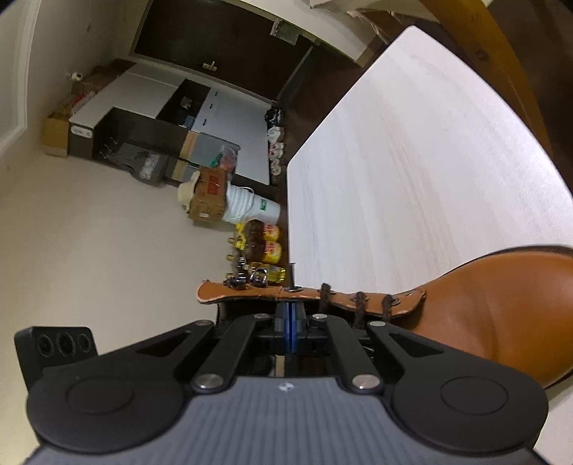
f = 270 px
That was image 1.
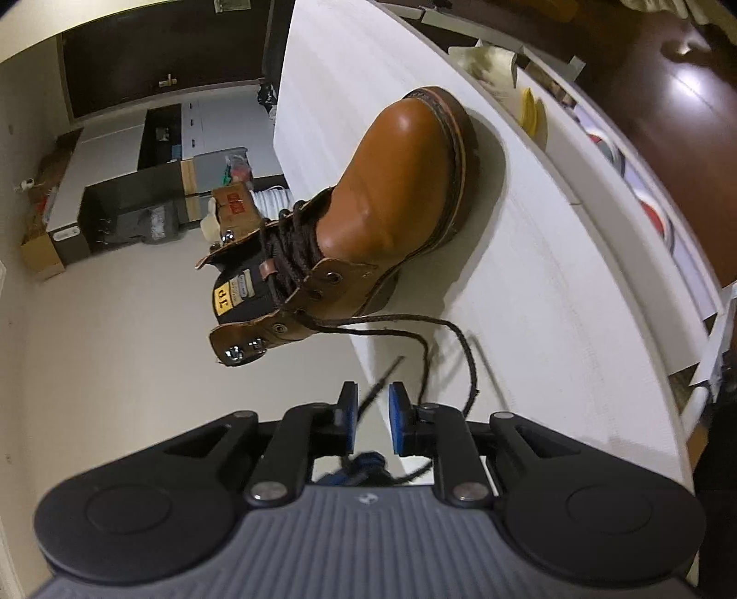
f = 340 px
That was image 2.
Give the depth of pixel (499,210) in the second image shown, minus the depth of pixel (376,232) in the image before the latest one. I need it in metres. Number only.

-0.101

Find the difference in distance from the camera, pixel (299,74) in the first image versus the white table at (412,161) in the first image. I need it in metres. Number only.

2.362

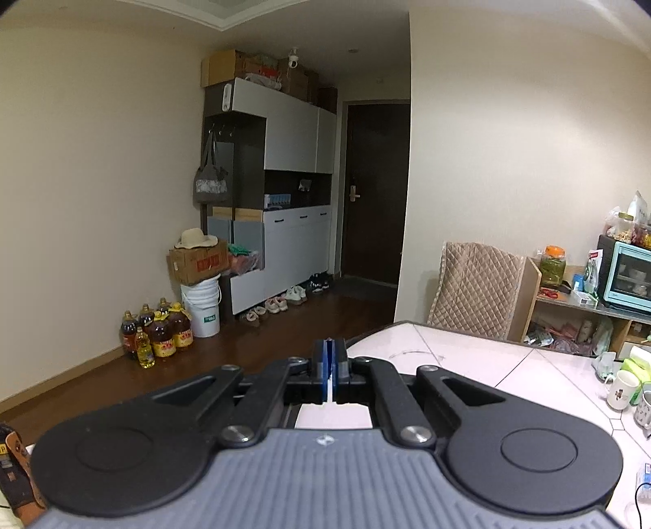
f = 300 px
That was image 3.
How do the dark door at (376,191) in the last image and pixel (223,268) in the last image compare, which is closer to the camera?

pixel (223,268) in the last image

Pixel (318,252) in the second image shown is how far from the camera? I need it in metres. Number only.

0.232

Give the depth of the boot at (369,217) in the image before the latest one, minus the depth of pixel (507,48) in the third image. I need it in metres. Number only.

-0.768

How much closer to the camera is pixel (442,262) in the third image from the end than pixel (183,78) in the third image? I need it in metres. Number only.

1.428

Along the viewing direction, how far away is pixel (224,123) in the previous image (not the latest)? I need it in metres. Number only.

2.164

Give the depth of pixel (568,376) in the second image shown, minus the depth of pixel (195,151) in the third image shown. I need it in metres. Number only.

-1.773

